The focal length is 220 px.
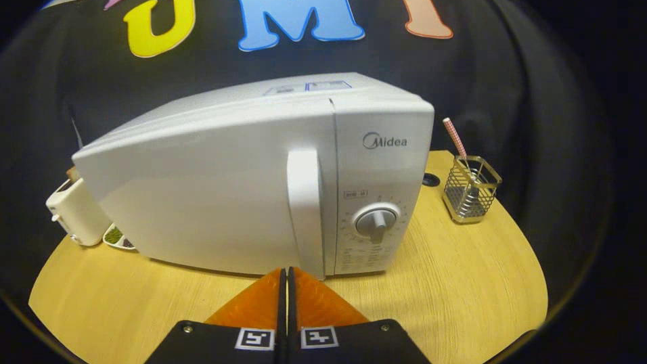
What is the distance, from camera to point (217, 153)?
150 millimetres

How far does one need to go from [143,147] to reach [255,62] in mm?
484

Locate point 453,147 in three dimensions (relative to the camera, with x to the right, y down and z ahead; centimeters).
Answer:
(42.1, -12.4, 61.2)

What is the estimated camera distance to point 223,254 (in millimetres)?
231

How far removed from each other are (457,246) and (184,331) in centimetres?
36.7

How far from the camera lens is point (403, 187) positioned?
176 millimetres

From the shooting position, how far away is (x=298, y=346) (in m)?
0.060

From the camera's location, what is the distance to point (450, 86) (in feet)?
1.708

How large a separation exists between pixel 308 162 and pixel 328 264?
0.159 m

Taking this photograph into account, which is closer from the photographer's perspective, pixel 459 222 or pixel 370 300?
pixel 370 300

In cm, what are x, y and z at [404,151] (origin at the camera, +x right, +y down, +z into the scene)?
(6.1, -2.6, 15.7)

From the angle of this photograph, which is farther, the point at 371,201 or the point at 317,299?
the point at 371,201

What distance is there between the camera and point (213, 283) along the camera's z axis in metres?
0.262

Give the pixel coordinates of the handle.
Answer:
[305, 208]

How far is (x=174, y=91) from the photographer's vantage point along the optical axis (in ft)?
1.658

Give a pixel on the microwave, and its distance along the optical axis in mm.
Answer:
(254, 178), 166 mm

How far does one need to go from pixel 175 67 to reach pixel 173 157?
0.575 meters

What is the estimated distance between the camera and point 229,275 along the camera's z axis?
0.276 meters
